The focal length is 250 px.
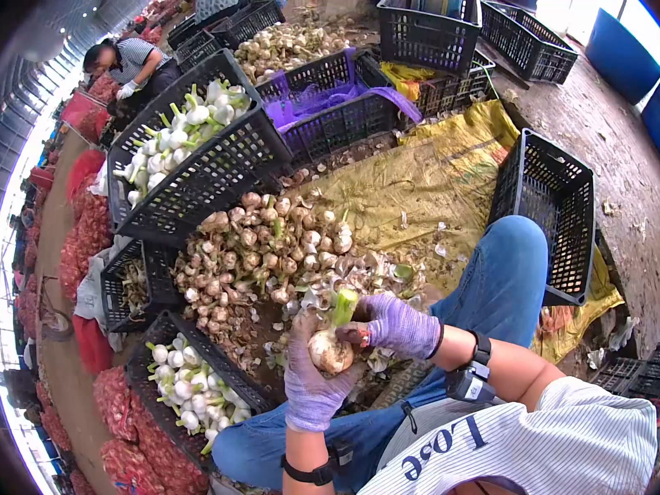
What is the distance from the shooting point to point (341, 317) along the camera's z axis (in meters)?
0.293

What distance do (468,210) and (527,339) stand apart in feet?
1.637

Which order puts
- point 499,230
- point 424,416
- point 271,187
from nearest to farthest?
1. point 424,416
2. point 499,230
3. point 271,187

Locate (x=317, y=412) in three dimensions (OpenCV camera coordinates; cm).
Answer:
(-1.8, 19.7, 25.7)

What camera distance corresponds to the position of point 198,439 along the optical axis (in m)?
0.551

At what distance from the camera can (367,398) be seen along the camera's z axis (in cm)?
59.1

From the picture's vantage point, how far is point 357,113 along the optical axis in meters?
0.714

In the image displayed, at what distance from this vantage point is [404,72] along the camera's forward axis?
67.0cm

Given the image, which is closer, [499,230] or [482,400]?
[482,400]

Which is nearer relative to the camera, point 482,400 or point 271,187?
point 482,400

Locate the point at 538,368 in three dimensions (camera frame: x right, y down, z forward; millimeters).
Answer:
(269, 157, 216)

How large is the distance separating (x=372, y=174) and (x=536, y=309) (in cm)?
64.1

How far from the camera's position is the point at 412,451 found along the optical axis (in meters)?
0.202

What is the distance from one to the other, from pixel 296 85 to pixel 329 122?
267 mm

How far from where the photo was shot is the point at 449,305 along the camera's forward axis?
1.669ft

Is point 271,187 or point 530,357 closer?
point 530,357

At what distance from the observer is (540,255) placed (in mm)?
317

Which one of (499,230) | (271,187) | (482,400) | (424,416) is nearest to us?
(482,400)

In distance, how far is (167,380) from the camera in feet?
1.953

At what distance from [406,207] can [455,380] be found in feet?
1.991

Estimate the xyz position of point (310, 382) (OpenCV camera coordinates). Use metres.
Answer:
(-0.025, 0.158, 0.266)

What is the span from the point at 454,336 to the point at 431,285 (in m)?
0.441

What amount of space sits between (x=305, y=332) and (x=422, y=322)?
0.138m
